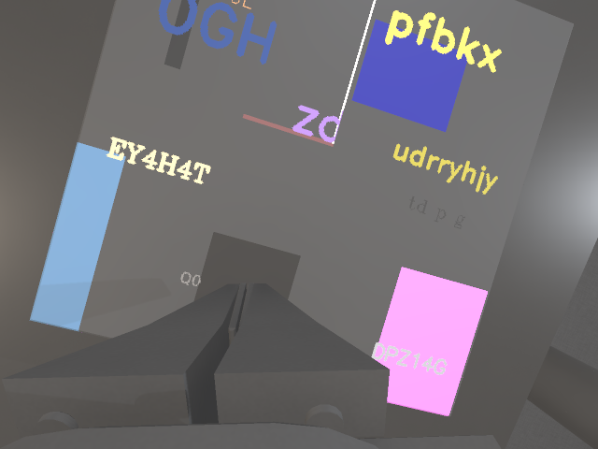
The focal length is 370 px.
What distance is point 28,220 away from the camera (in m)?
0.182

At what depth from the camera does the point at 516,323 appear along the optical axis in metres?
0.216

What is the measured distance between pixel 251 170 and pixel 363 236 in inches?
1.75

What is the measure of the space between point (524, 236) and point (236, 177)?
0.178 meters

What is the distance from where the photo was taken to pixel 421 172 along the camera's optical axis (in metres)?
0.129

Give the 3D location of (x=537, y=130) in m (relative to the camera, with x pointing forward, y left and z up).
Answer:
(0.133, -0.086, 0.034)

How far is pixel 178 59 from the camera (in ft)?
0.384

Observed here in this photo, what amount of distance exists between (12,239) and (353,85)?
179 mm

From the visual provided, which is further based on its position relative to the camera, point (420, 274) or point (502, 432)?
point (502, 432)

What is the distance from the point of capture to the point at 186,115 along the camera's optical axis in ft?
0.389

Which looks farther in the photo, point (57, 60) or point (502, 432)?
point (502, 432)

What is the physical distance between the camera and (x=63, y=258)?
11.7cm

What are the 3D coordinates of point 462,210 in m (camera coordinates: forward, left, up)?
(0.132, -0.058, 0.005)

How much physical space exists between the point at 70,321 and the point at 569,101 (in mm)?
267

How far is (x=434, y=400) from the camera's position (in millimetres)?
136

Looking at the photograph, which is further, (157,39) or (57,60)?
(57,60)

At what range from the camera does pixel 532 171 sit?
211 mm
